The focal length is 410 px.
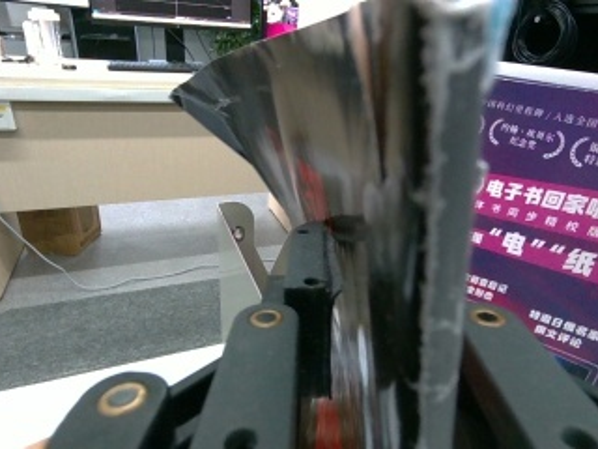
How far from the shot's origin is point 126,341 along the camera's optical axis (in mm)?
1312

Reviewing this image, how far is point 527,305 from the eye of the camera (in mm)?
203

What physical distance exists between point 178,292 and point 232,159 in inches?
21.39

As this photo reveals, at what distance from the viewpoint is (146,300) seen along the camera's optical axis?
150.4 centimetres

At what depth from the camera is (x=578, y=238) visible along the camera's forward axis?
0.18 meters

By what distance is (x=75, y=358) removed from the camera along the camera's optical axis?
1.24m

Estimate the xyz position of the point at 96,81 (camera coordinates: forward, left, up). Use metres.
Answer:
(1.251, 0.611, 0.432)

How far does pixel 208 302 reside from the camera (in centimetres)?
152.2

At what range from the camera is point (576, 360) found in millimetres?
185

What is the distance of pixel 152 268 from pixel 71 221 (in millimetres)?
366

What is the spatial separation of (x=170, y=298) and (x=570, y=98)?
4.955ft

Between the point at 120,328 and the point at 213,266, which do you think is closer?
the point at 120,328

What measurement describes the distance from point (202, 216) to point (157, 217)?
0.728ft

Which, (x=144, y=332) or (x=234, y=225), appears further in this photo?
(x=144, y=332)

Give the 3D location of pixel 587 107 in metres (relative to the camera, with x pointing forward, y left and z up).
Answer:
(0.179, -0.133, 0.054)

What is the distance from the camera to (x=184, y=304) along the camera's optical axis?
1.50 metres

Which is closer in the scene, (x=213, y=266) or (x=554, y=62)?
(x=554, y=62)

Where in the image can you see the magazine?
(391, 188)
